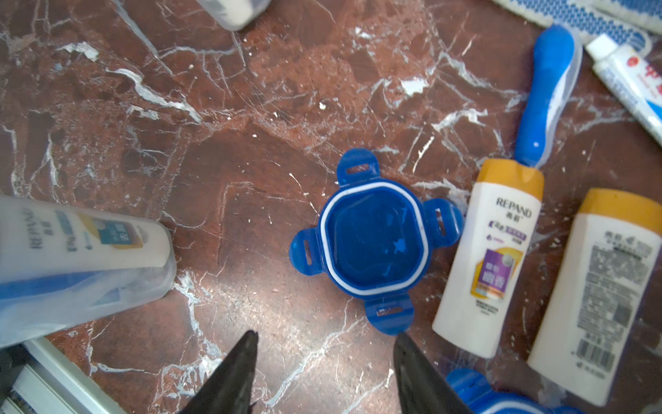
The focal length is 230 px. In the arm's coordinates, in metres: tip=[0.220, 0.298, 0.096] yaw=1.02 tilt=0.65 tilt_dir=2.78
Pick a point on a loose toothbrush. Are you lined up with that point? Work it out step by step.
Loose toothbrush: pixel (548, 100)
Going straight down, the gripper lands at: (340, 299)
Offset right in the picture ≈ 0.151 m
Offset up in the picture ≈ 0.135 m
Picture right, in the arm's axes = (cos(yaw), sin(yaw)) = (cos(1.02), sin(1.02)) = (0.523, 0.852)
Picture up, in the arm's axes = (-sin(yaw), cos(yaw)) = (-0.852, 0.523)
Move = offset right × picture right + offset up × picture up = 0.151 × (0.523, 0.852) + 0.135 × (-0.852, 0.523) = (-0.036, 0.199) m
New position = tip + move = (0.220, 0.298) + (-0.036, 0.199) = (0.184, 0.497) m
Length of the move = √((-0.036)² + 0.199²) = 0.202 m
Lined up (within 0.02 m)? 0.202 ≥ 0.02, so no
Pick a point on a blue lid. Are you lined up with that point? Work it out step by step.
Blue lid: pixel (376, 233)
Going straight down, the gripper lands at: (340, 299)
Offset right in the picture ≈ 0.028 m
Offset up in the picture ≈ 0.048 m
Picture right, in the arm's axes = (cos(yaw), sin(yaw)) = (cos(1.02), sin(1.02)) = (0.523, 0.852)
Picture up, in the arm's axes = (-sin(yaw), cos(yaw)) = (-0.852, 0.523)
Move = offset right × picture right + offset up × picture up = 0.028 × (0.523, 0.852) + 0.048 × (-0.852, 0.523) = (-0.026, 0.049) m
New position = tip + move = (0.220, 0.298) + (-0.026, 0.049) = (0.194, 0.347) m
Length of the move = √((-0.026)² + 0.049²) = 0.055 m
Lined up (within 0.02 m)? 0.055 ≥ 0.02, so no
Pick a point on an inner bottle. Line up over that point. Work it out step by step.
Inner bottle: pixel (89, 236)
Going straight down, the gripper lands at: (340, 299)
Offset right in the picture ≈ -0.146 m
Offset up in the picture ≈ 0.042 m
Picture right, in the arm's axes = (cos(yaw), sin(yaw)) = (cos(1.02), sin(1.02)) = (0.523, 0.852)
Picture up, in the arm's axes = (-sin(yaw), cos(yaw)) = (-0.852, 0.523)
Move = offset right × picture right + offset up × picture up = -0.146 × (0.523, 0.852) + 0.042 × (-0.852, 0.523) = (-0.112, -0.102) m
New position = tip + move = (0.220, 0.298) + (-0.112, -0.102) = (0.108, 0.196) m
Length of the move = √((-0.112)² + (-0.102)²) = 0.151 m
Lined up before moving (within 0.02 m)? 0.151 ≥ 0.02, so no
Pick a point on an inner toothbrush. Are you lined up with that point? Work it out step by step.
Inner toothbrush: pixel (64, 285)
Going straight down, the gripper lands at: (340, 299)
Offset right in the picture ≈ -0.139 m
Offset up in the picture ≈ 0.017 m
Picture right, in the arm's axes = (cos(yaw), sin(yaw)) = (cos(1.02), sin(1.02)) = (0.523, 0.852)
Picture up, in the arm's axes = (-sin(yaw), cos(yaw)) = (-0.852, 0.523)
Move = offset right × picture right + offset up × picture up = -0.139 × (0.523, 0.852) + 0.017 × (-0.852, 0.523) = (-0.087, -0.110) m
New position = tip + move = (0.220, 0.298) + (-0.087, -0.110) = (0.133, 0.188) m
Length of the move = √((-0.087)² + (-0.110)²) = 0.140 m
Lined up (within 0.02 m)? 0.140 ≥ 0.02, so no
